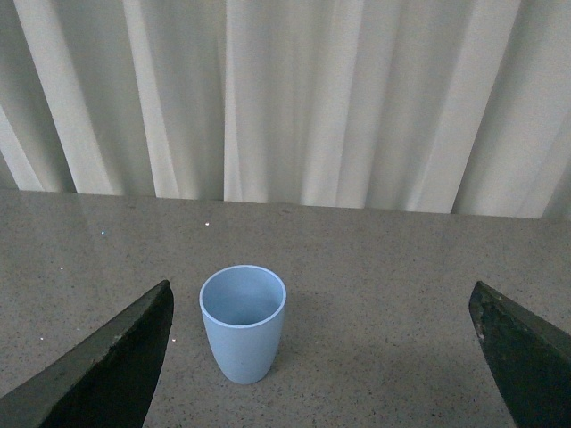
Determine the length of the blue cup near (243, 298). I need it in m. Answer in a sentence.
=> The physical length of the blue cup near (243, 298) comes to roughly 0.118m.
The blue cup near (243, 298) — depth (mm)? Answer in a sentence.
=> The blue cup near (243, 298) is at a depth of 385mm.
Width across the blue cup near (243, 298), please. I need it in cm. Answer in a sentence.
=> For the blue cup near (243, 298), the width is 7.1cm.
